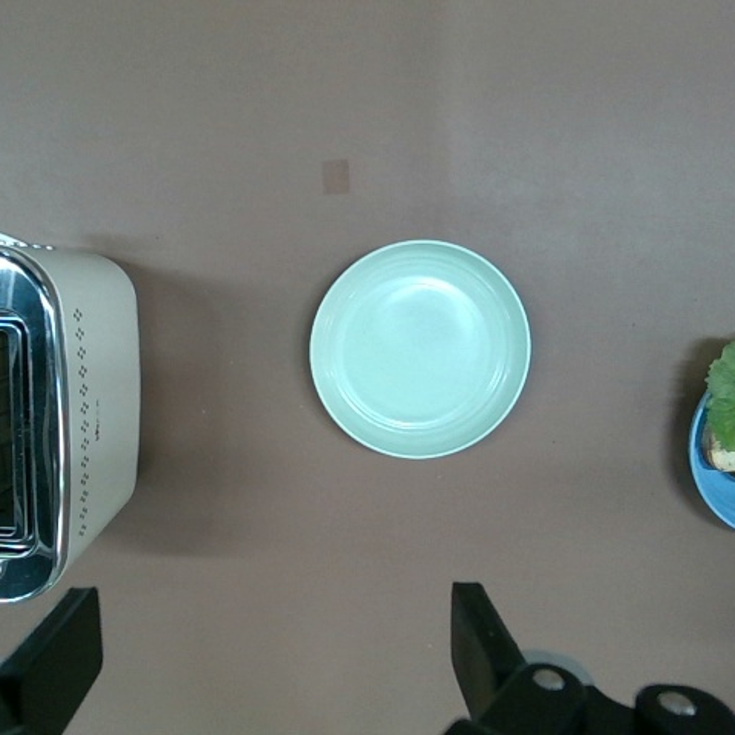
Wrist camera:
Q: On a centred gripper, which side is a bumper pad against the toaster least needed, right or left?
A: Right
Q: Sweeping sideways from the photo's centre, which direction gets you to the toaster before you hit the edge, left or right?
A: Left
